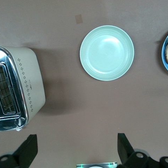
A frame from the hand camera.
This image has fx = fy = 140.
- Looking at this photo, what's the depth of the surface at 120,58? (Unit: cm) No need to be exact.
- About 51 centimeters from the camera.
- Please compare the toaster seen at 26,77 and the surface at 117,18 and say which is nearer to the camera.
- It's the toaster seen at 26,77.
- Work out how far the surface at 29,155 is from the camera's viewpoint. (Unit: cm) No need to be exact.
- The surface at 29,155 sits about 13 centimeters away.
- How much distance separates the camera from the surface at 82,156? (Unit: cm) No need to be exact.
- The camera is 64 centimeters from the surface at 82,156.
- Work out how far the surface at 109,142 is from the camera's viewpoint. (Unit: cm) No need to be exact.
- The depth is 61 centimeters.
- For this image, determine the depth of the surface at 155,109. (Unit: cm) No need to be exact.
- It's 56 centimeters away.
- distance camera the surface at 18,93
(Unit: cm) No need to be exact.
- About 38 centimeters.
